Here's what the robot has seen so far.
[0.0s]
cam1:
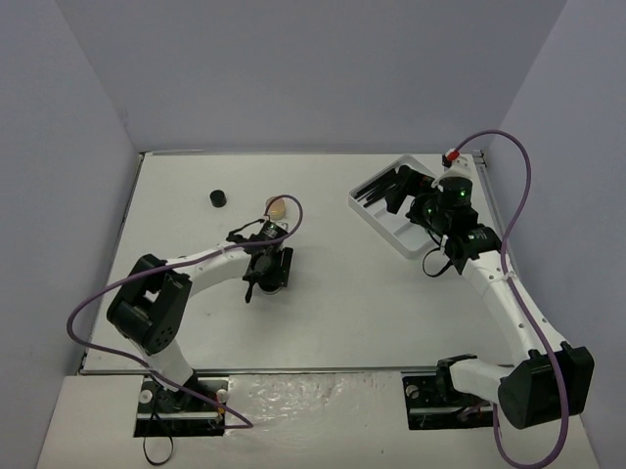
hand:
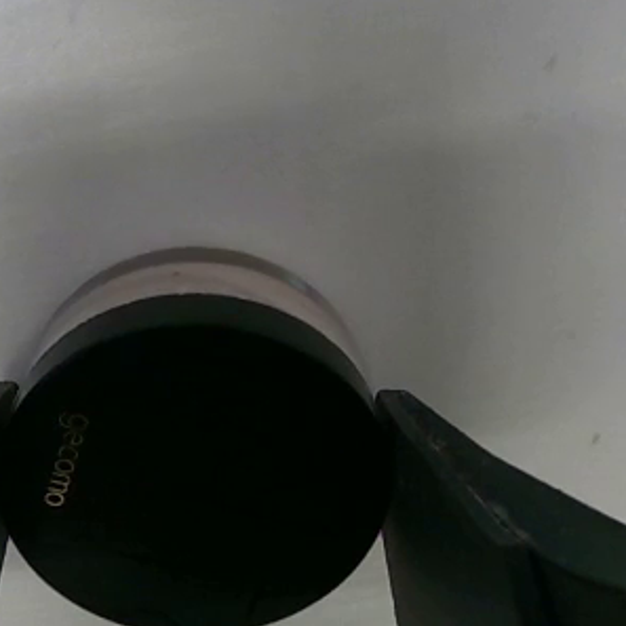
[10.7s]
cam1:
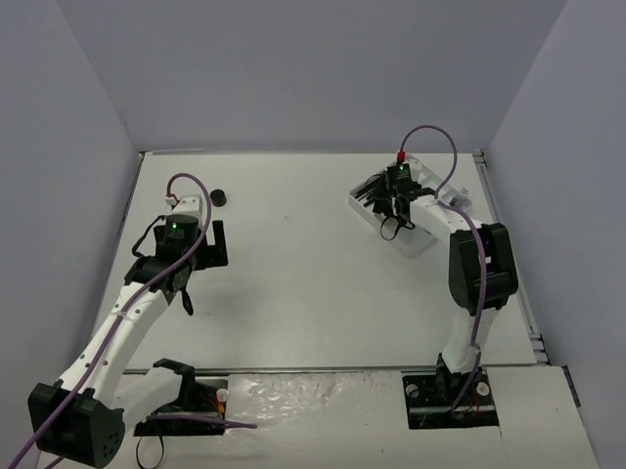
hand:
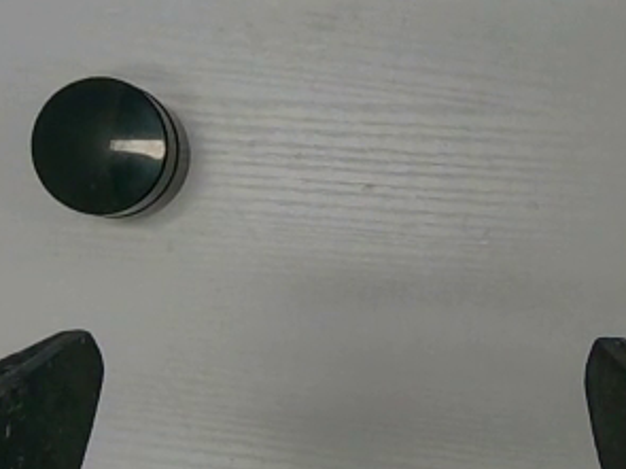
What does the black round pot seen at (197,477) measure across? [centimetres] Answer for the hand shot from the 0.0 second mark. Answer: 5.9 centimeters.
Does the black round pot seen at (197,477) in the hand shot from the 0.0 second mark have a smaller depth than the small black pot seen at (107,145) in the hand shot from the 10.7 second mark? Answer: Yes.
